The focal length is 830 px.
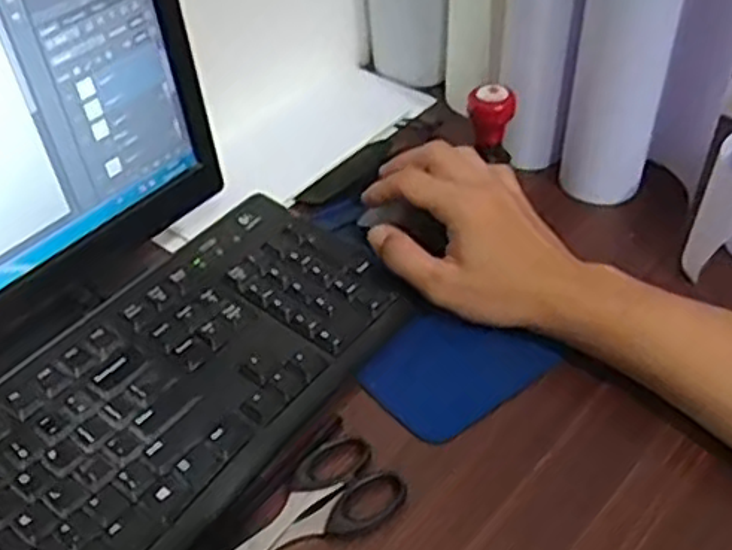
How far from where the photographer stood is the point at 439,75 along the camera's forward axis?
2.457ft

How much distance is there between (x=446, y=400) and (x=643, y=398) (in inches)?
4.56

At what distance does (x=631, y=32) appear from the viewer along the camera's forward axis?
56.0 centimetres

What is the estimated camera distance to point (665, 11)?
21.34 inches

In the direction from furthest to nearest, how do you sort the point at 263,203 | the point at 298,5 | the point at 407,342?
the point at 298,5, the point at 263,203, the point at 407,342

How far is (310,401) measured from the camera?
1.585 feet

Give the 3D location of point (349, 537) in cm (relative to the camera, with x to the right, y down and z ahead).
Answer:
(-0.9, 13.7, 42.6)

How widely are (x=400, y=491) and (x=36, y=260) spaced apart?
22.8cm

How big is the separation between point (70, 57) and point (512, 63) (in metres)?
0.335

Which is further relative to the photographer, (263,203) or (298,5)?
(298,5)

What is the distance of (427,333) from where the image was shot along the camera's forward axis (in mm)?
523

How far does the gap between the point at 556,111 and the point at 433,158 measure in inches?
5.21

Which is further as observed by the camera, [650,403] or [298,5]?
[298,5]

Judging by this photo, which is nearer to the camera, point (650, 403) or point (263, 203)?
point (650, 403)

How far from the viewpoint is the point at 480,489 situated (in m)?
0.440

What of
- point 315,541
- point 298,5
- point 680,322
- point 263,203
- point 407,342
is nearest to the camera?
point 315,541

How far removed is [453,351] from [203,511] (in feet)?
0.597

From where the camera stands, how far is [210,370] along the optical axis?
1.593 feet

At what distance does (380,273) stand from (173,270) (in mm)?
133

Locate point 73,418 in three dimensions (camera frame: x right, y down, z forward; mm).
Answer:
(-160, 79, 456)

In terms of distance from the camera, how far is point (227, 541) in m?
0.423

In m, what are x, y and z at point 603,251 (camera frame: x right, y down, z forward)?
(0.183, -0.018, 0.643)

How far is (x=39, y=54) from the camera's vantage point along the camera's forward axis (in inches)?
15.92
